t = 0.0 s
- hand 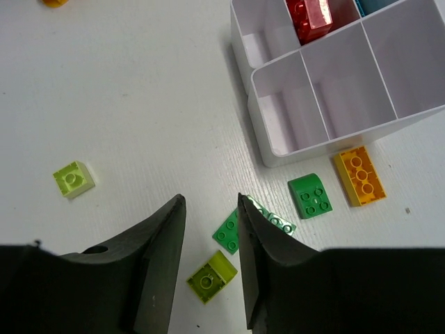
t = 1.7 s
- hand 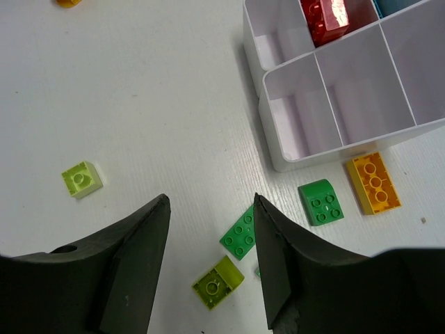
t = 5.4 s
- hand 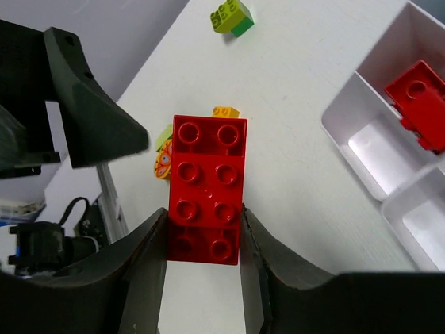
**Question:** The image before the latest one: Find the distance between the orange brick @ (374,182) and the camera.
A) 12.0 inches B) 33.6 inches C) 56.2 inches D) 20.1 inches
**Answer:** A)

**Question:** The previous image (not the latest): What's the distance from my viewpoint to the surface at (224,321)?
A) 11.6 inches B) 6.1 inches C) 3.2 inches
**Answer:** A)

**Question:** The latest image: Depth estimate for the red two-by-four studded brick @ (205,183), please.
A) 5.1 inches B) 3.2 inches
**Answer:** A)

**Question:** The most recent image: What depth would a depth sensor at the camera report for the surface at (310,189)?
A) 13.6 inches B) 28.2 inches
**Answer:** A)

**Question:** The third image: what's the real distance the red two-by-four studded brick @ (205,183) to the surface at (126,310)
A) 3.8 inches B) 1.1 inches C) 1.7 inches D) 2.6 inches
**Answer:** D)

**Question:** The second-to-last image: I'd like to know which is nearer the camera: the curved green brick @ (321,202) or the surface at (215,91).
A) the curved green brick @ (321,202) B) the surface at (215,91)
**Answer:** A)

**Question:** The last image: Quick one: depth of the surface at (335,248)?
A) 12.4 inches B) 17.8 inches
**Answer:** A)

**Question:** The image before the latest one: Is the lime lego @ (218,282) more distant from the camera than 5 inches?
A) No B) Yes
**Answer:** B)

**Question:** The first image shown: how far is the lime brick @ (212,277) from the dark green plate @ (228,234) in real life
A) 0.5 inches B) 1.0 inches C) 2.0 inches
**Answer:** C)

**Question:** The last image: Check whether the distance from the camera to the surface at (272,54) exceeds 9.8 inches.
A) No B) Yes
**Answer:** B)

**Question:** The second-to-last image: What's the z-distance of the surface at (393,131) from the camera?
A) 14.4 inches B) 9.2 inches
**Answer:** B)

